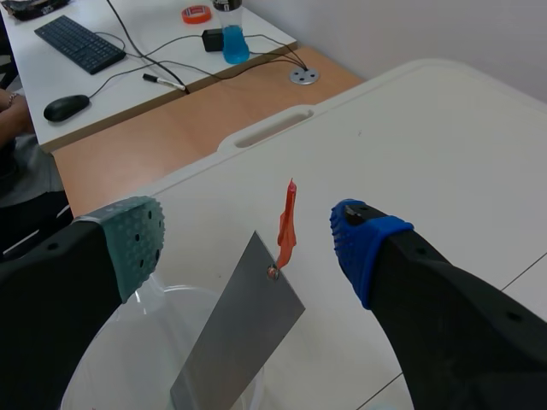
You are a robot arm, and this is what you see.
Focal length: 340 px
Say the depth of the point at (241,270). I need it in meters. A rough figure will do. I'd say 0.16 meters.
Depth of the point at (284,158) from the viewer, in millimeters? That's 354 millimeters.
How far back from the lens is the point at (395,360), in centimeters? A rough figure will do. The depth is 23 centimeters.
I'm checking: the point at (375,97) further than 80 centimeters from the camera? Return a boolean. false
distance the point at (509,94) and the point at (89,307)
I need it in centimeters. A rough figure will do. About 47 centimeters apart.
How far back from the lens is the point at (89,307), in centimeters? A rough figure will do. 10 centimeters.
